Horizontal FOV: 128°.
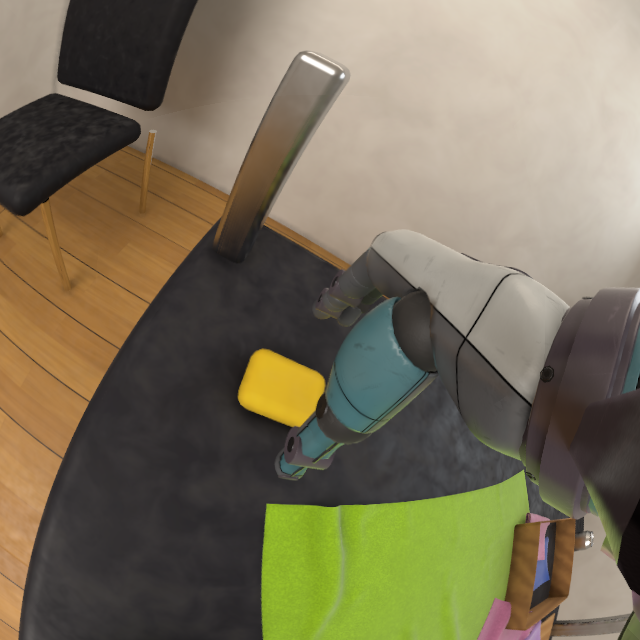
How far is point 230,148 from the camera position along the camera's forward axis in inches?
53.78

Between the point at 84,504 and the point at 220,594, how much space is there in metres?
0.148

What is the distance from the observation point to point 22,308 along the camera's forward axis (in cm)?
72.2

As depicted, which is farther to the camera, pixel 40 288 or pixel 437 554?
pixel 40 288

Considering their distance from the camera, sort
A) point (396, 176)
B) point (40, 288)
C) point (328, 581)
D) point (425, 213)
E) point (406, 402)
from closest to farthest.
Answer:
point (406, 402)
point (328, 581)
point (40, 288)
point (396, 176)
point (425, 213)

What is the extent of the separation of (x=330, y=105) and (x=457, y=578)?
0.627m

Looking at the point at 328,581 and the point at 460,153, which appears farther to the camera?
the point at 460,153

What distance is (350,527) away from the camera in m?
0.263

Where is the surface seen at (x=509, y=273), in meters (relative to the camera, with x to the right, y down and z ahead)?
(0.056, -0.014, 0.072)

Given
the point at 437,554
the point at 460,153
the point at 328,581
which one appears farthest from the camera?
the point at 460,153

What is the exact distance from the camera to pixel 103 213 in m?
1.111

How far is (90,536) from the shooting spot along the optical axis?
140 millimetres

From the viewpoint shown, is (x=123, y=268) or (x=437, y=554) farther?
(x=123, y=268)

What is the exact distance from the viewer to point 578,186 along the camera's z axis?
981 mm

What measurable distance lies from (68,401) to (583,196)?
2.568 metres

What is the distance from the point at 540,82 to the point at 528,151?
37.7 cm

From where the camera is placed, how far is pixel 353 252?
176.3 centimetres

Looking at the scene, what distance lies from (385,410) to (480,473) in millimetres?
459

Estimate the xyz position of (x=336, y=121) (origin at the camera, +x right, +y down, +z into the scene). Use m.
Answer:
(0.080, -0.963, 1.162)

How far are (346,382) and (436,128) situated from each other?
1.438 meters

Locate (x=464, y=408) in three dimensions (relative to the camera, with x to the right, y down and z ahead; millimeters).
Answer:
(43, 27, 76)

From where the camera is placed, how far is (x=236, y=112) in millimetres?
1192

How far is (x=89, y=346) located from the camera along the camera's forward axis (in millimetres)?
848
